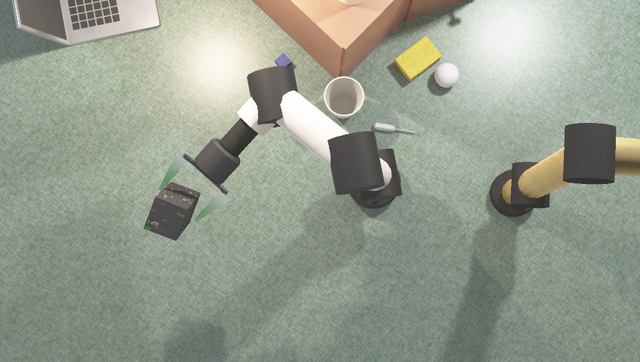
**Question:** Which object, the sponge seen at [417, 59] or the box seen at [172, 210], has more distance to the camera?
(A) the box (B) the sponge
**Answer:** B

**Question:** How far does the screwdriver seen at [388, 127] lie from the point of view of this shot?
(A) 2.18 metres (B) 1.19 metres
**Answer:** A

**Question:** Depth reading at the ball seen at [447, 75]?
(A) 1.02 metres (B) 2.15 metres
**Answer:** B

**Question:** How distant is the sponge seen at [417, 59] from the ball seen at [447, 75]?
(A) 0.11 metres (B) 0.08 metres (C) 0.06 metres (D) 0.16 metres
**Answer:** B

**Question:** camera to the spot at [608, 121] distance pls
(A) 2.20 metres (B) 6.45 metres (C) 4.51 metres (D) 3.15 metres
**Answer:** A

